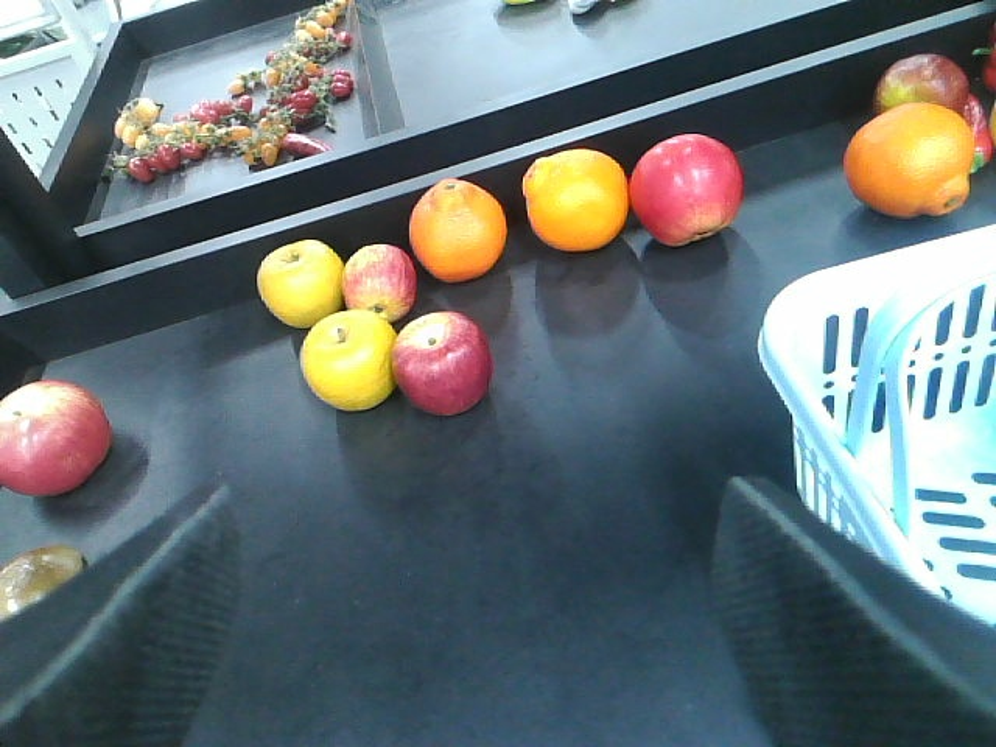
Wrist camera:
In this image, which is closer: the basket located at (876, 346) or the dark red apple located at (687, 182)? the basket
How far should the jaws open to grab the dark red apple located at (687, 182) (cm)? 9.4 centimetres
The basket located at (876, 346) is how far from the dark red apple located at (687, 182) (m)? 0.263 metres
